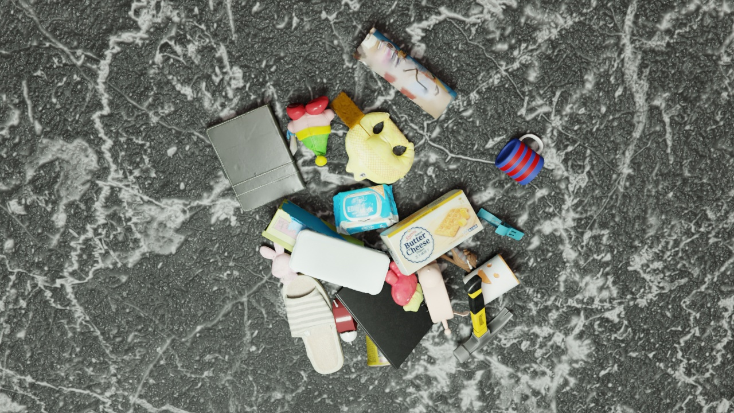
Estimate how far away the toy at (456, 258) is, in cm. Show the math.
Endpoints: (443, 254), (472, 269)
True size ≈ 7.8 cm
Size in the image = √((472 − 443)² + (269 − 254)²) = 33 px
Focal length ≈ 530 px
Distance from the camera = focal length × true size ÷ size in the image = 530 × 7.8 ÷ 33 = 125.3 cm
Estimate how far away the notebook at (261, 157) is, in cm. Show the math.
Endpoints: (236, 116), (274, 200)
True size ≈ 20.8 cm
Size in the image = √((274 − 236)² + (200 − 116)²) = 92 px
Distance from the camera = focal length × true size ÷ size in the image = 530 × 20.8 ÷ 92 = 119.8 cm
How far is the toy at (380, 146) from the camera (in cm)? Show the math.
Endpoints: (379, 112), (379, 184)
True size ≈ 16.0 cm
Size in the image = 184 − 112 = 72 px
Distance from the camera = focal length × true size ÷ size in the image = 530 × 16.0 ÷ 72 = 117.8 cm
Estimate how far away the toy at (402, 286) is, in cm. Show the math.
Endpoints: (391, 261), (414, 312)
True size ≈ 12.8 cm
Size in the image = √((414 − 391)² + (312 − 261)²) = 56 px
Distance from the camera = focal length × true size ÷ size in the image = 530 × 12.8 ÷ 56 = 121.1 cm
